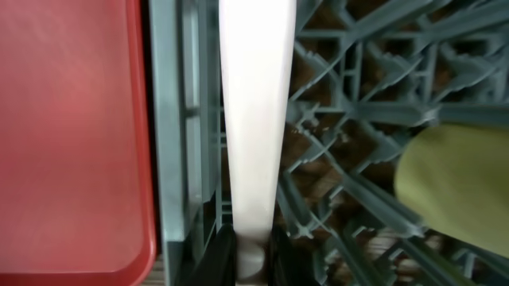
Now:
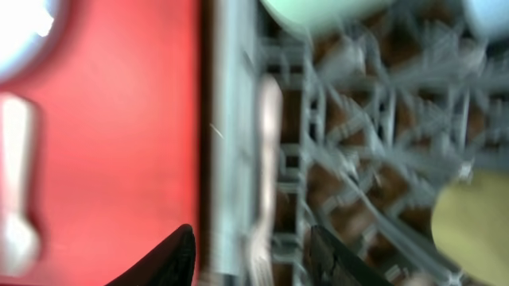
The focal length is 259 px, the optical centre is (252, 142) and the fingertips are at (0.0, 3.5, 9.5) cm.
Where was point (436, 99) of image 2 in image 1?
[403, 52]
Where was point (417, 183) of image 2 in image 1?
[382, 140]
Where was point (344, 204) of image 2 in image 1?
[308, 162]
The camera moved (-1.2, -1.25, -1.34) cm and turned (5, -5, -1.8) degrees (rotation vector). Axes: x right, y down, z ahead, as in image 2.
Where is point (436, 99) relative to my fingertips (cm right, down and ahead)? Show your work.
Same point in image 1: (403, 52)
Lens distortion: small
Without the rotation = (403, 52) rotated by (-5, 5, 1.8) degrees = (433, 78)
Disparity in y = 78 - 99 = -21 px
Pixels from centre = 78 - 142 = -64 px
Depth = (focal length * move down - pixels from centre * move ahead) / disparity = (259 * (-1.25) - (-64) * (-1.34)) / (-21) = (-323.75 - 85.76) / (-21) = -409.51 / (-21) = 19.5 cm
Right of the camera: about 14.0 cm
Down from the camera: about -3.2 cm
Offset = (right, down, depth) - fingertips = (14.0, -3.2, 19.5) - (0.0, 3.5, 9.5) = (14.0, -6.7, 10.0) cm
Would closing now pinch that exact spot? no
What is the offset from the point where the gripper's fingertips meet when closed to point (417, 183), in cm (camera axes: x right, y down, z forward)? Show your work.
Same point in image 1: (382, 140)
Lens distortion: small
Without the rotation = (382, 140) rotated by (-5, 5, 1.8) degrees = (412, 168)
Disparity in y = 168 - 183 = -15 px
Pixels from centre = 168 - 142 = 26 px
Depth = (focal length * move down - pixels from centre * move ahead) / disparity = (259 * (-1.25) - 26 * (-1.34)) / (-15) = (-323.75 - (-34.84)) / (-15) = -288.91 / (-15) = 19.3 cm
Right of the camera = (x - centre x) * depth / focal length = (417 - 252) * 19.3 / 259 = 12.3 cm
Down from the camera = (y - centre y) * depth / focal length = (183 - 142) * 19.3 / 259 = 3.1 cm
Offset = (right, down, depth) - fingertips = (12.3, 3.1, 19.3) - (0.0, 3.5, 9.5) = (12.3, -0.4, 9.8) cm
Would closing now pinch that exact spot? no
